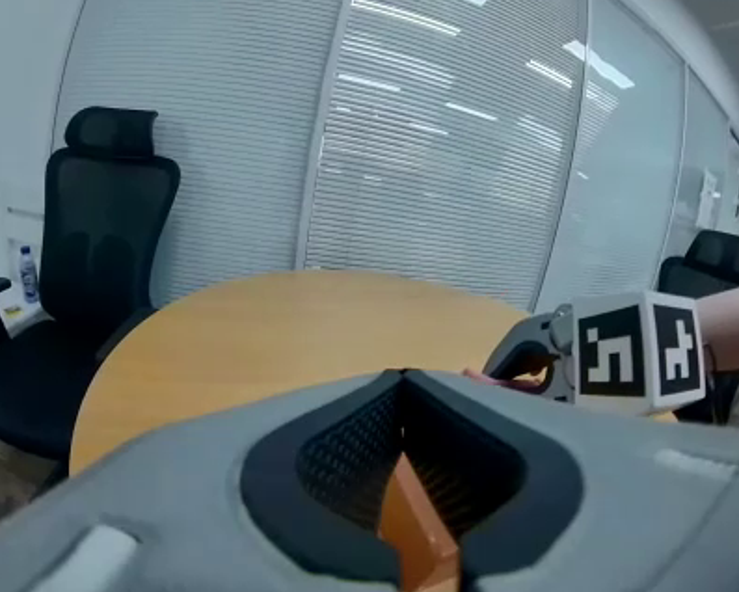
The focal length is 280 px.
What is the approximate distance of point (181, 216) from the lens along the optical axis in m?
0.943

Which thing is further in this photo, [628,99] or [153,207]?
[628,99]

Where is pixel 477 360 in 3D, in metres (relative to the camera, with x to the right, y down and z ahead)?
(0.214, 0.136, 0.550)

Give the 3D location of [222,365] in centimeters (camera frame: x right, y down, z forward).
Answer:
(-22.8, 11.4, 43.0)

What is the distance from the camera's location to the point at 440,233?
1068 millimetres

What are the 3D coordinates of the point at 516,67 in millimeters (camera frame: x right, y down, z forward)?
(600, -932, 817)

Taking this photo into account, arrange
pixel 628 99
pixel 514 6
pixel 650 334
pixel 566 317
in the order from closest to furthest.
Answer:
pixel 650 334, pixel 566 317, pixel 514 6, pixel 628 99

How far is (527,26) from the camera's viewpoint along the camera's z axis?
29.02 inches

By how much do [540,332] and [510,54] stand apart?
4.065 ft

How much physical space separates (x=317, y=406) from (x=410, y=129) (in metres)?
1.041

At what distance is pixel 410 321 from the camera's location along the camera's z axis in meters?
0.677

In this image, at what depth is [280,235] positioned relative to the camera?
3.343 feet

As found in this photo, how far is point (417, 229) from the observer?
1.051 meters

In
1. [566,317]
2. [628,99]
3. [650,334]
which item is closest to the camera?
[650,334]

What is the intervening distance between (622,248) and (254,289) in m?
1.871

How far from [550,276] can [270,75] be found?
1505 mm

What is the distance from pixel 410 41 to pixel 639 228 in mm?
1697

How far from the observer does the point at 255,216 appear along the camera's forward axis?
98.0 centimetres

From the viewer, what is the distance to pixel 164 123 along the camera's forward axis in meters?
0.795

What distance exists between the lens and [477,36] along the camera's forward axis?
2.472ft

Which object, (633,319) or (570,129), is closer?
(633,319)

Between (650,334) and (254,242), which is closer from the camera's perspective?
(650,334)

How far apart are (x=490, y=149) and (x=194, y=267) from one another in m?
1.263
